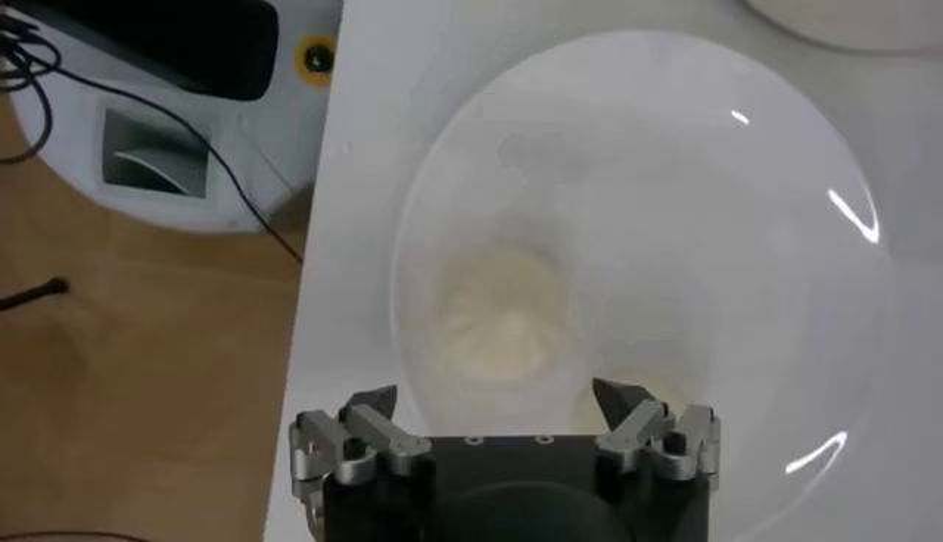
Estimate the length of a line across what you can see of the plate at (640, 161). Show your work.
Physical span ~ 31.2 cm
Opposite edges: (416, 180), (878, 351)
Span in pixels = sqrt((878 - 416)**2 + (351 - 180)**2) = 493 px
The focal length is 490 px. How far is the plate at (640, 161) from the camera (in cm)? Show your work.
Distance = focal length * physical span / span in pixels = 490 * 31.2 / 493 = 31.0 cm
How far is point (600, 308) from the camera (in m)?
0.309
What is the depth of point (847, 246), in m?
0.305
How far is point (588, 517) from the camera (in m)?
0.123
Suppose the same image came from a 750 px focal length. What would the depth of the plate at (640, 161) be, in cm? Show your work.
Distance = focal length * physical span / span in pixels = 750 * 31.2 / 493 = 47.5 cm
